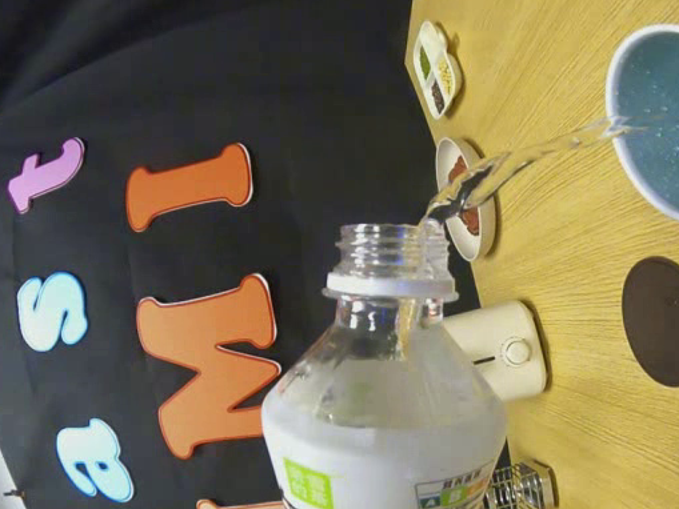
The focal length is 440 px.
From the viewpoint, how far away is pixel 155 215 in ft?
2.99

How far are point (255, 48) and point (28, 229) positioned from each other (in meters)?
0.80

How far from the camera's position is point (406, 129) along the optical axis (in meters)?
0.87

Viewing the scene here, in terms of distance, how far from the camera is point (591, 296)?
38.0 centimetres

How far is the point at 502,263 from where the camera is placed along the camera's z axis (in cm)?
58.7

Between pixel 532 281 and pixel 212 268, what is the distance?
2.009 feet

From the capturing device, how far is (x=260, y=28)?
986 mm

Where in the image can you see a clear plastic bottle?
[382,465]

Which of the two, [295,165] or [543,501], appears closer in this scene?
[543,501]

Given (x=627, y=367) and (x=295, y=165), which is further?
(x=295, y=165)

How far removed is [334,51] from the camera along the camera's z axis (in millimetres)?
938

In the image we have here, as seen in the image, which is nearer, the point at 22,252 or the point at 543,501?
the point at 543,501

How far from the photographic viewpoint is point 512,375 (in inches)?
18.12

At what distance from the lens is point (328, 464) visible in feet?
0.25

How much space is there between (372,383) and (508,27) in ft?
1.59

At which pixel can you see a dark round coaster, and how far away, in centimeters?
(667, 321), 27.2 centimeters

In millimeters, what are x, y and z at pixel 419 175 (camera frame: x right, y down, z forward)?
(154, -185, 849)

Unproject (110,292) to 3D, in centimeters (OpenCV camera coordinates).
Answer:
(-52.1, 7.5, 89.6)

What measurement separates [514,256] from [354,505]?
524 mm
